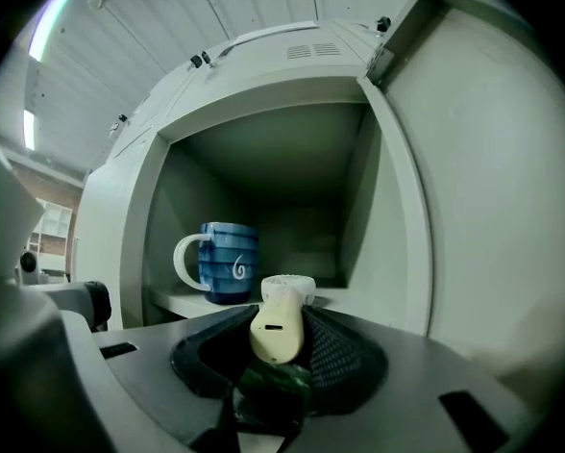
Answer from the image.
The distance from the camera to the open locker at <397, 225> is 102 millimetres.
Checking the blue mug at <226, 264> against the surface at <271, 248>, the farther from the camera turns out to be the surface at <271, 248>.
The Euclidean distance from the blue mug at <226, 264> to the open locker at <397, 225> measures 167 millimetres.
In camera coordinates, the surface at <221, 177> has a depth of 315 millimetres.
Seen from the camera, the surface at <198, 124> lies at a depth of 140 millimetres.
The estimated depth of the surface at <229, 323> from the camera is 70 millimetres.
